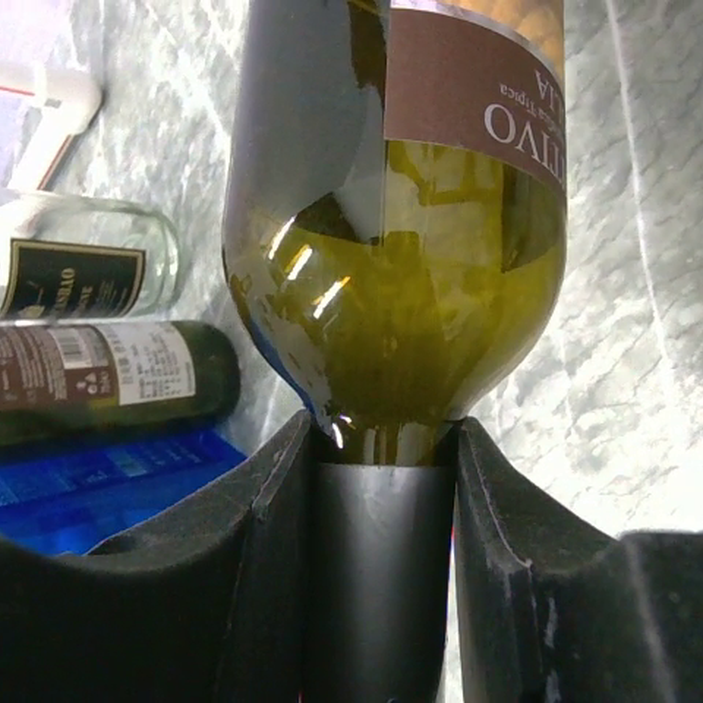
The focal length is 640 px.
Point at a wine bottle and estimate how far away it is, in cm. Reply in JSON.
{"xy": [394, 208], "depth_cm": 10.9}
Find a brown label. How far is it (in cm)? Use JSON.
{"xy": [472, 94], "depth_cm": 11.3}
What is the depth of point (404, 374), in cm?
11.5
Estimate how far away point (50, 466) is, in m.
0.339
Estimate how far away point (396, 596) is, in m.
0.114
